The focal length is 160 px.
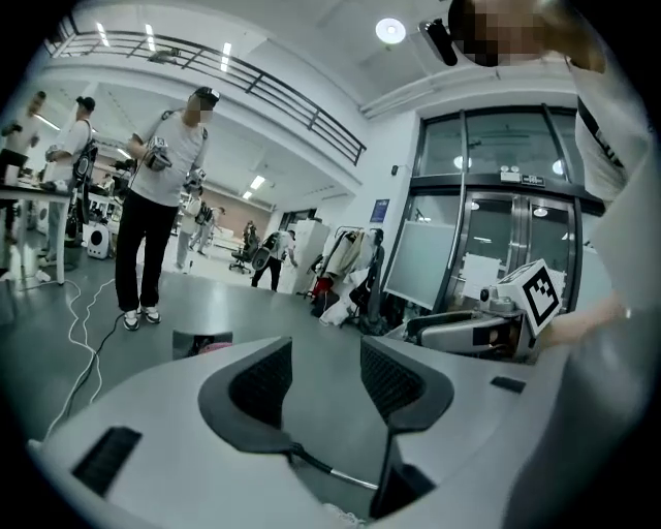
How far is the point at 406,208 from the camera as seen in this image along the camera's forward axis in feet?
8.573

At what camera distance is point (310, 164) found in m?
2.575

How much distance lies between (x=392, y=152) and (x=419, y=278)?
253.2 cm

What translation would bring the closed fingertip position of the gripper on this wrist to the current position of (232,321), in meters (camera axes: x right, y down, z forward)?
(-1.029, 0.585, 1.346)

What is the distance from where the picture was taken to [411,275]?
7.742 ft

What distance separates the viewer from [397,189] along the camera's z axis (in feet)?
8.109

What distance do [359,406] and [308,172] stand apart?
3.576 meters

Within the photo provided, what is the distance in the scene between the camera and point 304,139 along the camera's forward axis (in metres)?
2.265

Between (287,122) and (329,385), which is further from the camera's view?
(287,122)

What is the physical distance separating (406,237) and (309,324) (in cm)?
213.6

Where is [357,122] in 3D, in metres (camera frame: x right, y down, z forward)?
(0.723, -3.501, 3.126)

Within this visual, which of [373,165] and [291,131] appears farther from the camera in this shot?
[373,165]

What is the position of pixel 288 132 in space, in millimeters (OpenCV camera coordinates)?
(-670, -2153, 2131)

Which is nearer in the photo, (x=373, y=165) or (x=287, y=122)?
(x=287, y=122)

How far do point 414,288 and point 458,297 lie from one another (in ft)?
2.186

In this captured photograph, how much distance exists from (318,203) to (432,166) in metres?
3.110

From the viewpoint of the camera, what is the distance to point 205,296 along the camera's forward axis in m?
1.738

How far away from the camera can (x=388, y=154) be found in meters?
2.754

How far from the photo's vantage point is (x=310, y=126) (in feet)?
8.088

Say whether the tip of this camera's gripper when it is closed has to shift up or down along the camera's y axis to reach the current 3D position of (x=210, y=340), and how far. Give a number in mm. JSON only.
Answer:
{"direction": "down", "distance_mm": 274}

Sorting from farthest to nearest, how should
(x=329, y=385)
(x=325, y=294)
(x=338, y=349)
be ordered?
(x=325, y=294) > (x=338, y=349) > (x=329, y=385)

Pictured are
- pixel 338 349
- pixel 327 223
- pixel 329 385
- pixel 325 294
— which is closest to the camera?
pixel 329 385

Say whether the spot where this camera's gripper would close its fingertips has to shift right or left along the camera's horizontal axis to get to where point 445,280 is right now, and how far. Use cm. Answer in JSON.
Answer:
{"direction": "right", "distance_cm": 159.5}

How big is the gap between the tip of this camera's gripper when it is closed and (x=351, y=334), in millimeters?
2210

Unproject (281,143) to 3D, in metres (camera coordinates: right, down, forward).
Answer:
(-0.770, -1.929, 2.127)

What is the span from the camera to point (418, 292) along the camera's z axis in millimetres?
2213

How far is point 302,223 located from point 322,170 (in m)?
1.457
